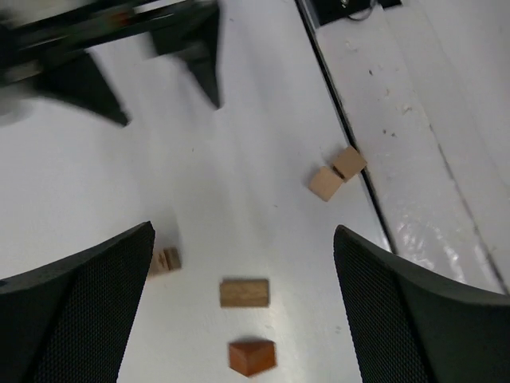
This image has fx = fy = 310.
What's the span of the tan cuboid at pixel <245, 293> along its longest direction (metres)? 0.060 m
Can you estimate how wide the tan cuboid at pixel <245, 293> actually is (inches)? 1.3 in
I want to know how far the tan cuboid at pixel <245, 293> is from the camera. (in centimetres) 37.8 cm
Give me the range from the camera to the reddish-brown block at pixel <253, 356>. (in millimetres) 362 mm
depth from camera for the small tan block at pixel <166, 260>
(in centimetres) 38.5 cm
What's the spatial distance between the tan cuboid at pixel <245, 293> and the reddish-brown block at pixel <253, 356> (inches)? 2.8 in
